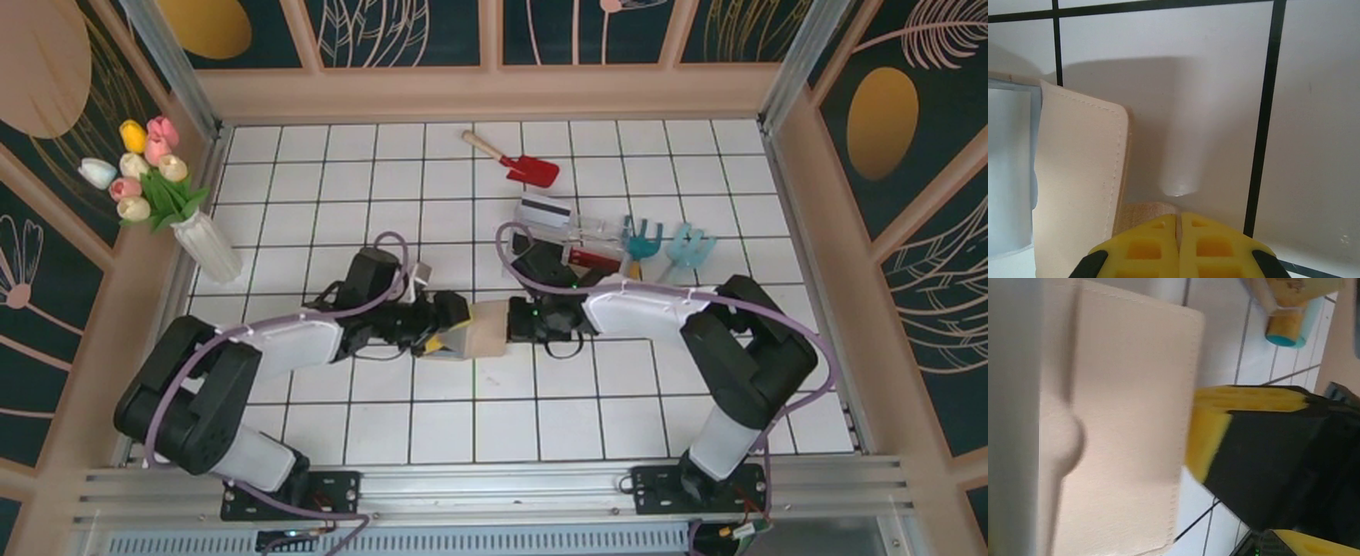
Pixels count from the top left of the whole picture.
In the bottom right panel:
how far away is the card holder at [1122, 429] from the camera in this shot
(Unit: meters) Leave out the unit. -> 0.131
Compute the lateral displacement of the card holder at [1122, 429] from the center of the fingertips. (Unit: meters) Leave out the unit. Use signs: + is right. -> -0.008
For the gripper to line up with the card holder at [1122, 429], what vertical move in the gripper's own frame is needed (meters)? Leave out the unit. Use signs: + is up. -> 0.009
